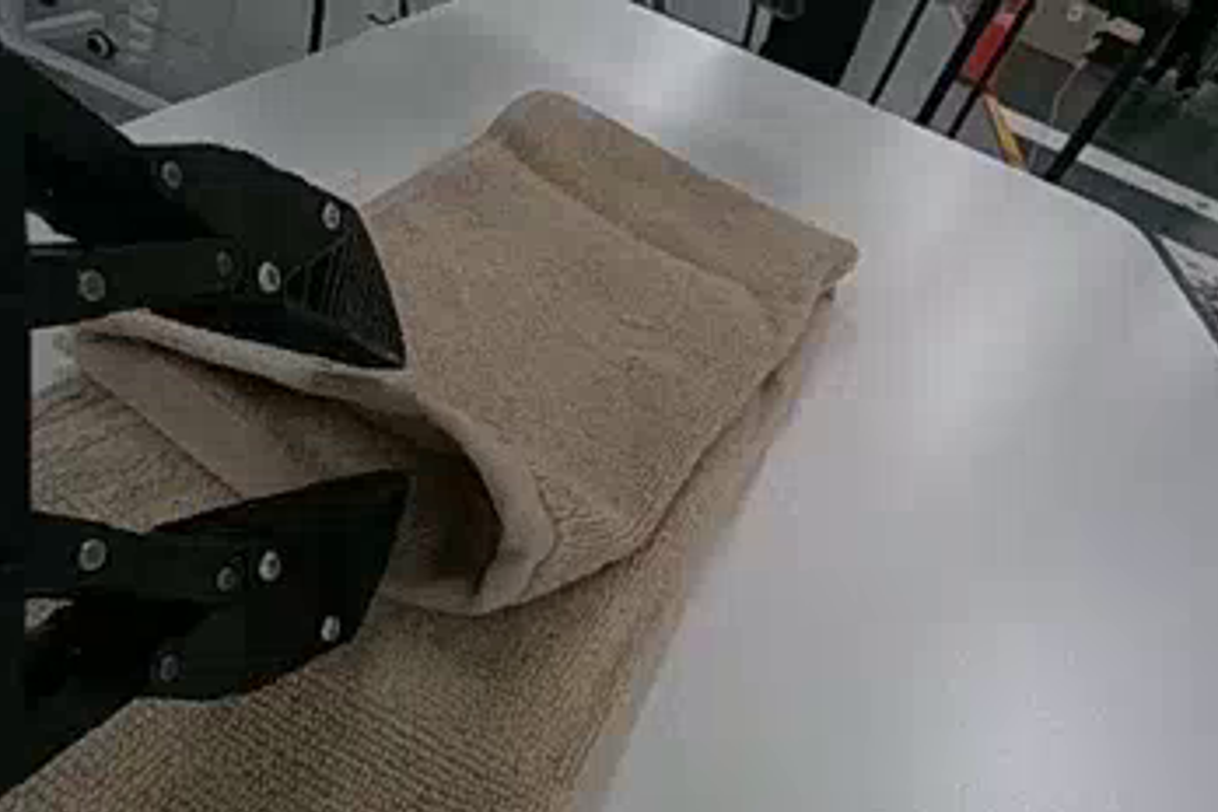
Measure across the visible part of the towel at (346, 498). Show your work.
Actual size: about 17.0 cm
Edges: (81, 370), (658, 649)
Size in the image = sqrt((658 - 81)^2 + (649 - 370)^2) = 641 px
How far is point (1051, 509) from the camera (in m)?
0.314
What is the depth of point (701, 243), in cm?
33.8
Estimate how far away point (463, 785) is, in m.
0.156
